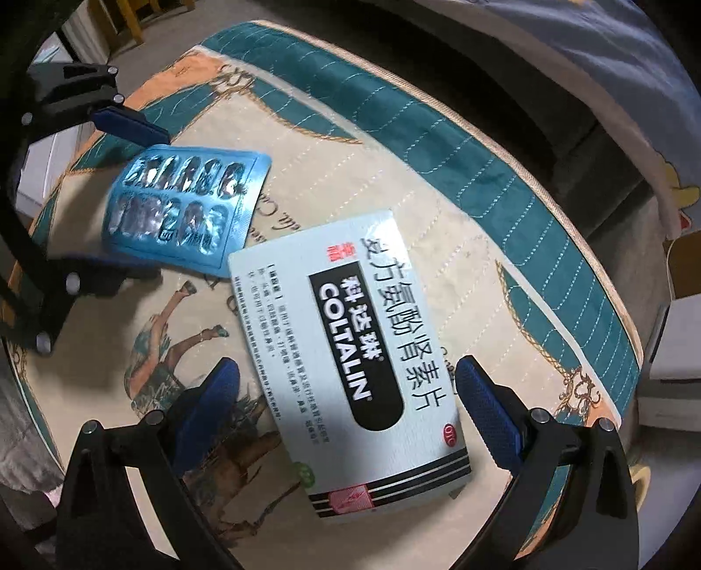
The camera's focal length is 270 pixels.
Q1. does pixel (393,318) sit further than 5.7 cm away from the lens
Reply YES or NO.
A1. YES.

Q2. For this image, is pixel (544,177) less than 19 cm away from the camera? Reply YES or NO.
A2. NO.

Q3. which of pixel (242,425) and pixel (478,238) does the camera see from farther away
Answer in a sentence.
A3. Pixel (478,238) is further away.

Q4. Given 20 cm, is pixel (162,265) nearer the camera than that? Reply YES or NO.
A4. YES.

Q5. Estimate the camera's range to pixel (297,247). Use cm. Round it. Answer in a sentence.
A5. I'd say 10 cm.

